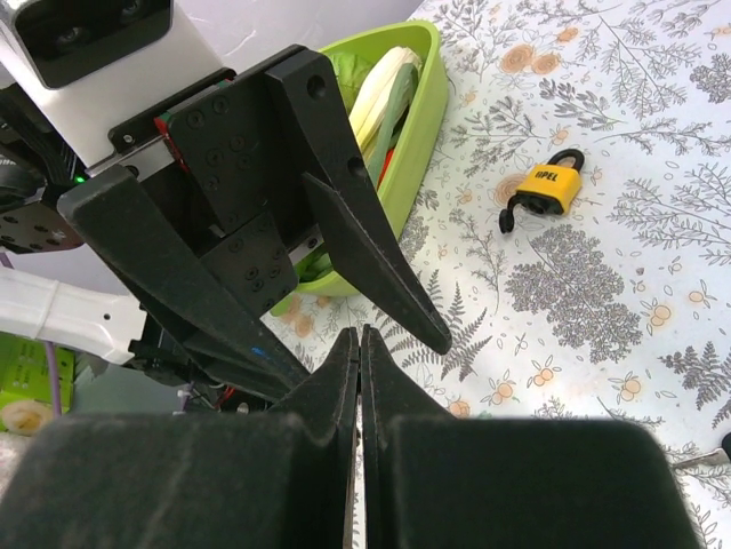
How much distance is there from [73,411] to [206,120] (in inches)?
34.14

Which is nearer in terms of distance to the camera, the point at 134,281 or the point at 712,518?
the point at 134,281

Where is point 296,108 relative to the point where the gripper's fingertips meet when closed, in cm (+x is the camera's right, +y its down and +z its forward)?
(-2.2, -7.8, 0.4)

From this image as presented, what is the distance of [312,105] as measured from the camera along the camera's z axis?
0.513 ft

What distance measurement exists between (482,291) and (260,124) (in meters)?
0.309

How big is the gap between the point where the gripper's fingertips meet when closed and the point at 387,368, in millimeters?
45

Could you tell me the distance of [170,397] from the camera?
0.653 m

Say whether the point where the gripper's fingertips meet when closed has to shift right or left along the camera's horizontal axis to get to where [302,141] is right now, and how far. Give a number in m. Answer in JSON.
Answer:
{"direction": "left", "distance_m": 0.022}

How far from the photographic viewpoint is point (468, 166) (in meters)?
0.494

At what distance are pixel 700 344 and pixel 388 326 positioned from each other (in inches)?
10.44

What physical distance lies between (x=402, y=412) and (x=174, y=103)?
0.429ft

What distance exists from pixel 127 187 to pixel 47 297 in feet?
1.231

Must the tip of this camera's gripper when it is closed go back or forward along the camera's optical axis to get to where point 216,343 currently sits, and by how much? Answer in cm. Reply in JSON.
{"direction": "forward", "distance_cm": 2.8}

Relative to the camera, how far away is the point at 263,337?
0.155 meters

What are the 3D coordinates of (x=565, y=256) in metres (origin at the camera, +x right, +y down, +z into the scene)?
(0.175, -0.020, 0.391)

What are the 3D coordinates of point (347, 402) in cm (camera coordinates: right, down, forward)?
(-0.3, 2.3, 8.6)

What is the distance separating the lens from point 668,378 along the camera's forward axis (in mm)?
313

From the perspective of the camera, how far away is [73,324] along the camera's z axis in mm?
428

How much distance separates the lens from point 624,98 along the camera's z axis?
0.418 m

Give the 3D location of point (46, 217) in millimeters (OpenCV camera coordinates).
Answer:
(-163, -31, 227)

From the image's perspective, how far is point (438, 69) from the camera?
19.38 inches

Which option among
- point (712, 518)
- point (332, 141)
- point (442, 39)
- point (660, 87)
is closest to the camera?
point (332, 141)

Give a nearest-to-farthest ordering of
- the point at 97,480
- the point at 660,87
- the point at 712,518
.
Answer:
1. the point at 97,480
2. the point at 712,518
3. the point at 660,87

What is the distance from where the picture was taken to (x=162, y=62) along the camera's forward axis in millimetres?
148

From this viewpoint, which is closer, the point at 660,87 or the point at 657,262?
the point at 657,262

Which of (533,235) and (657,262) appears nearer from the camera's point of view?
(657,262)
